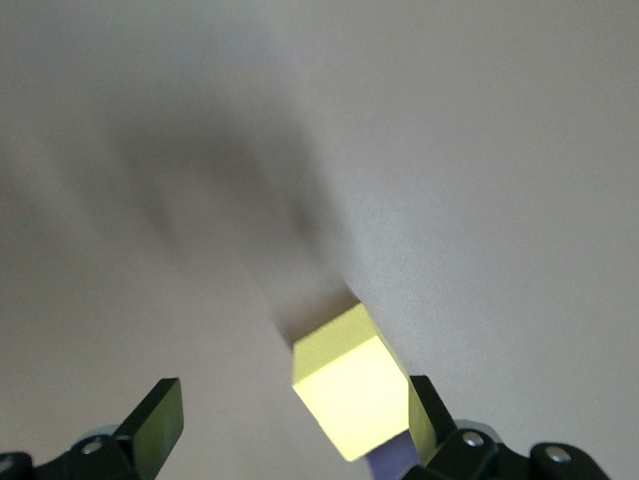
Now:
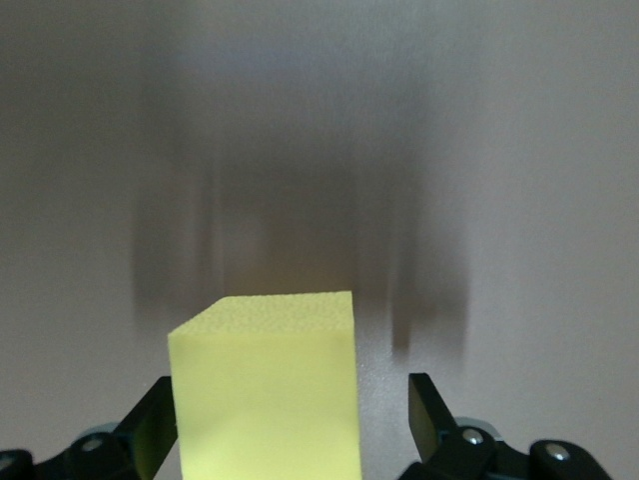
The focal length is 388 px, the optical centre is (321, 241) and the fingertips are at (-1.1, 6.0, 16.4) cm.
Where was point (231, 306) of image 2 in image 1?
[305, 350]
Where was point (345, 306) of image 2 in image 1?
[366, 318]
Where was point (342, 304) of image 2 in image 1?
[363, 317]
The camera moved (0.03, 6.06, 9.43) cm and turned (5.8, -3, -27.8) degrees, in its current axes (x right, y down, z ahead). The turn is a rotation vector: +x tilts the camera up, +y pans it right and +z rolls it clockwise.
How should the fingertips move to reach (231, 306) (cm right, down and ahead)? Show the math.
Same point in image 1: (305, 350)
Lens distortion: small
With the camera's turn undone = (305, 350) rotated by (-5.8, 3, 27.8) degrees = (264, 376)
Parallax in y = 376 − 306 = 70 px
Pixels from centre = 376 − 241 = 135 px
Depth = (focal length × move down − pixels from centre × move ahead) ÷ parallax = (388 × 6.06 − 135 × 9.43) ÷ 70 = (2351.28 − 1273.05) ÷ 70 = 1078.23 ÷ 70 = 15.4 cm
Right of the camera = (x − centre x) × depth ÷ focal length = (231 − 321) × 15.4 ÷ 388 = -3.6 cm
Down from the camera = (y − centre y) × depth ÷ focal length = (306 − 241) × 15.4 ÷ 388 = 2.6 cm
Offset = (right, down, depth) − fingertips = (-3.6, 2.6, 15.4) − (-1.1, 6.0, 16.4) = (-2.5, -3.4, -1.0) cm
If I closed now, would that point be between the fingertips? no
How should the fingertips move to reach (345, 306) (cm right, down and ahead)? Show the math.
Same point in image 1: (366, 318)
Lens distortion: small
With the camera's turn undone = (366, 318) rotated by (-5.8, 3, 27.8) degrees = (335, 376)
Parallax in y = 376 − 306 = 70 px
Pixels from centre = 376 − 241 = 135 px
Depth = (focal length × move down − pixels from centre × move ahead) ÷ parallax = (388 × 6.06 − 135 × 9.43) ÷ 70 = (2351.28 − 1273.05) ÷ 70 = 1078.23 ÷ 70 = 15.4 cm
Right of the camera = (x − centre x) × depth ÷ focal length = (345 − 321) × 15.4 ÷ 388 = 1.0 cm
Down from the camera = (y − centre y) × depth ÷ focal length = (306 − 241) × 15.4 ÷ 388 = 2.6 cm
Offset = (right, down, depth) − fingertips = (1.0, 2.6, 15.4) − (-1.1, 6.0, 16.4) = (2.1, -3.4, -1.0) cm
If I closed now, would that point be between the fingertips? no
